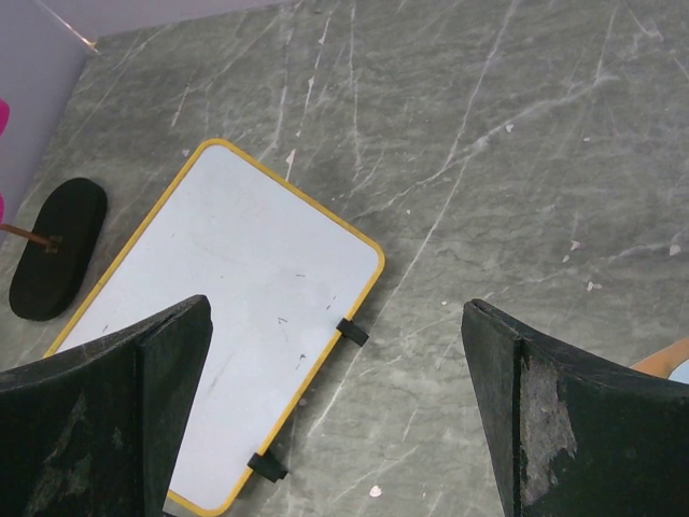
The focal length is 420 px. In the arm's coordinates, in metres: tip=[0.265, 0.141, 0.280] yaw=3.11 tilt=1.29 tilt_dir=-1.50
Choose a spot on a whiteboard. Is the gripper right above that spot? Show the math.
Whiteboard: at (233, 236)
Going straight down, the gripper lands at: (452, 380)
Offset right in the picture ≈ -0.177 m
Offset up in the picture ≈ 0.126 m
Picture right, in the arm's axes = (cos(yaw), sin(yaw)) = (cos(3.11), sin(3.11)) = (-1.000, 0.032)
Picture up, in the arm's axes = (-sin(yaw), cos(yaw)) = (-0.032, -1.000)
Move = offset right × picture right + offset up × picture up = -0.177 × (-1.000, 0.032) + 0.126 × (-0.032, -1.000) = (0.173, -0.132) m
Target = tip + move = (0.265, 0.141) + (0.173, -0.132) = (0.438, 0.009) m
Distance to move = √(0.173² + (-0.132)²) = 0.218 m
Lined up (within 0.02 m)? 0.218 ≥ 0.02, so no
